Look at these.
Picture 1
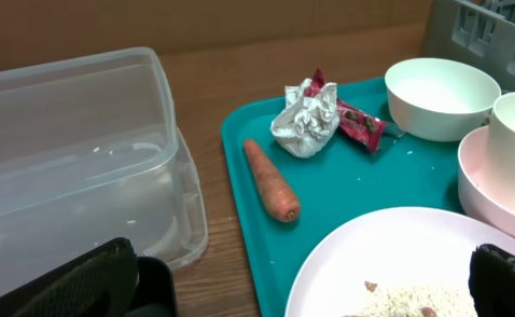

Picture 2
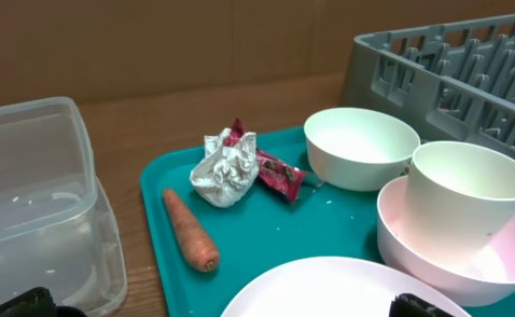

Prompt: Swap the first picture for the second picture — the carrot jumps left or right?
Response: Left.

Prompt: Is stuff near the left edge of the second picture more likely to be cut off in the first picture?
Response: No.

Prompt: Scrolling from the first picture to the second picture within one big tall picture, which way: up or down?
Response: Up.

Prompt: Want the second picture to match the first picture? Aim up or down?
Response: Down.

